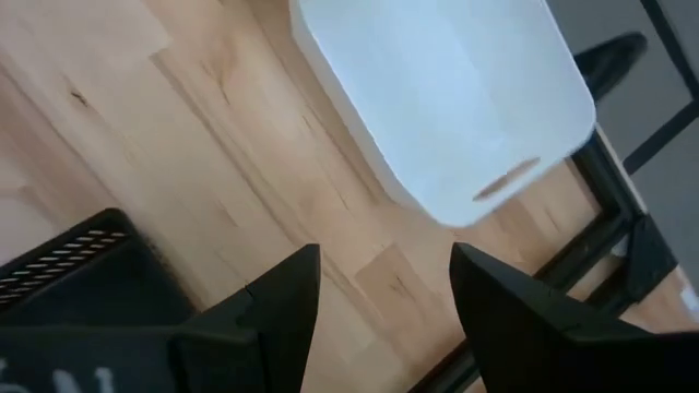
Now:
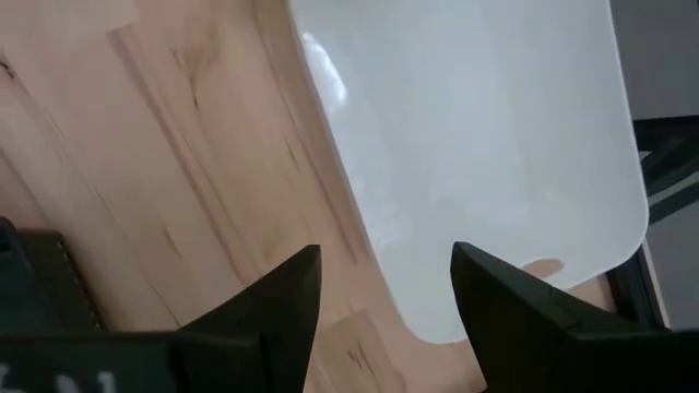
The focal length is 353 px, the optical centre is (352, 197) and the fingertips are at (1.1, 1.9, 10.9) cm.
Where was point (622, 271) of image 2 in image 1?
[584, 153]
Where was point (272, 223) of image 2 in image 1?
[305, 185]
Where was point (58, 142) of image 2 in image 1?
[125, 148]
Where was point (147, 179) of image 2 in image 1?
[199, 167]
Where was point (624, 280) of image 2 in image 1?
[587, 159]
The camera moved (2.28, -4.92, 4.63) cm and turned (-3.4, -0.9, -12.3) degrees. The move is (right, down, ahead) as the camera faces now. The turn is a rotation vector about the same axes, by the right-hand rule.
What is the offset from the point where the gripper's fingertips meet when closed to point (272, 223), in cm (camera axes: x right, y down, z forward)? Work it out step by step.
In image 1: (305, 185)
Lens distortion: small
With the camera's turn undone = (305, 185) rotated by (3.4, 0.9, 12.3) degrees = (316, 155)
Parallax in y = 155 - 223 = -68 px
Pixels from centre = 155 - 197 = -42 px
Depth = (focal length · move down - pixels from centre · move ahead) / parallax = (353 · (-4.92) - (-42) · 4.63) / (-68) = (-1736.76 - (-194.46)) / (-68) = -1542.3 / (-68) = 22.7 cm
Right of the camera = (x - centre x) · depth / focal length = (272 - 352) · 22.7 / 353 = -5.1 cm
Down from the camera = (y - centre y) · depth / focal length = (223 - 197) · 22.7 / 353 = 1.7 cm
Offset = (right, down, depth) - fingertips = (-5.1, 1.7, 22.7) - (1.1, 1.9, 10.9) = (-6.2, -0.2, 11.8) cm
Between the fingers? no
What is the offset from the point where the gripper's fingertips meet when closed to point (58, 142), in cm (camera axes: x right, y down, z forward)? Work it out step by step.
In image 1: (125, 148)
Lens distortion: small
With the camera's turn undone = (125, 148) rotated by (3.4, 0.9, 12.3) degrees = (147, 80)
Parallax in x = 147 - 58 = 89 px
Pixels from centre = 147 - 352 = -205 px
Depth = (focal length · move right - pixels from centre · move ahead) / parallax = (353 · 2.28 - (-205) · 4.63) / 89 = (804.84 - (-949.15)) / 89 = 1753.99 / 89 = 19.7 cm
Right of the camera ≈ -16.7 cm
Down from the camera ≈ -3.1 cm
Offset = (right, down, depth) - fingertips = (-16.7, -3.1, 19.7) - (1.1, 1.9, 10.9) = (-17.8, -5.0, 8.8) cm
Between the fingers? no
